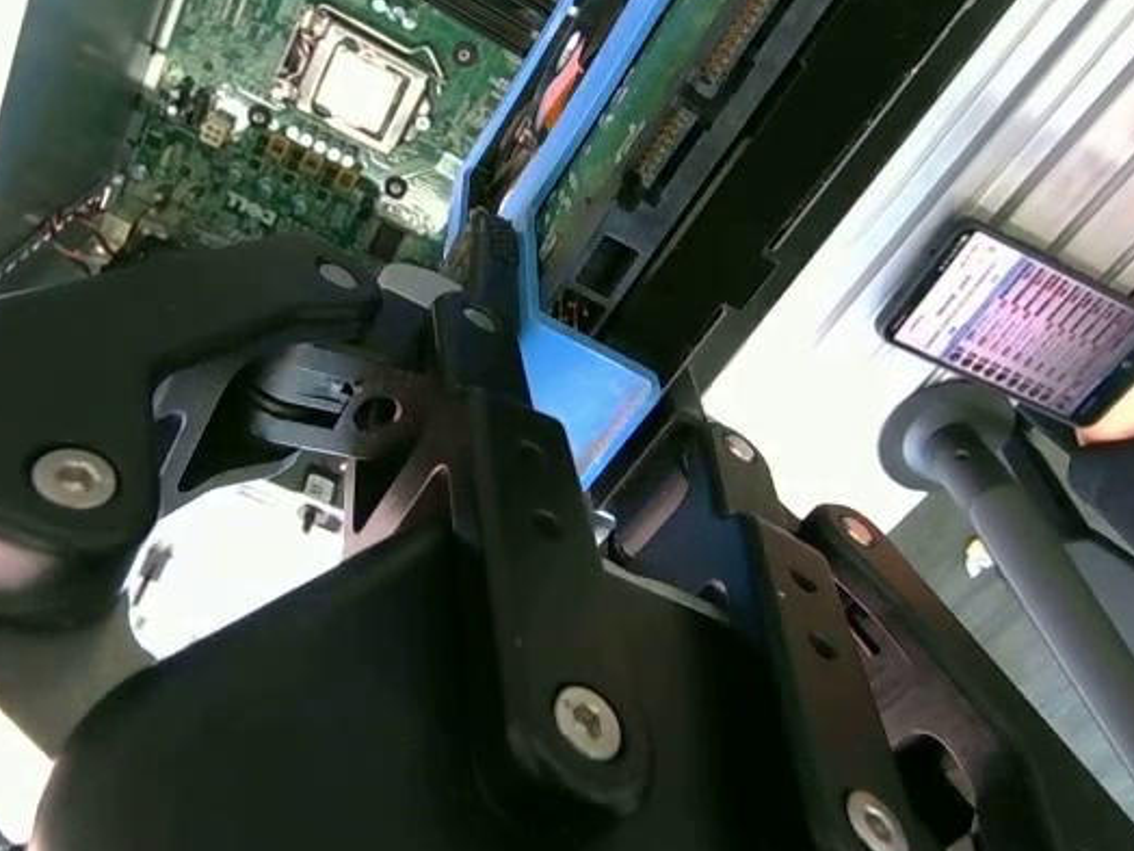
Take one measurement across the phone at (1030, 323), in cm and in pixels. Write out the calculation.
Actual size ≈ 8.0 cm
Opposite edges: (1001, 389), (1058, 262)
Size in pixels = √((1058 - 1001)² + (389 - 262)²) = 139 px
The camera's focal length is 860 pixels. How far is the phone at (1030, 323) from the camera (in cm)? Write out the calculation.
Depth = focal length · actual size / size in pixels = 860 · 8.0 / 139 = 49.5 cm
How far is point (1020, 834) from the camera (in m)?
0.082
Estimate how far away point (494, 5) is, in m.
0.387
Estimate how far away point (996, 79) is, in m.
0.423
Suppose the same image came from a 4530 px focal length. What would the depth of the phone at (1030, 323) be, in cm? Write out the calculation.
Depth = focal length · actual size / size in pixels = 4530 · 8.0 / 139 = 260.7 cm
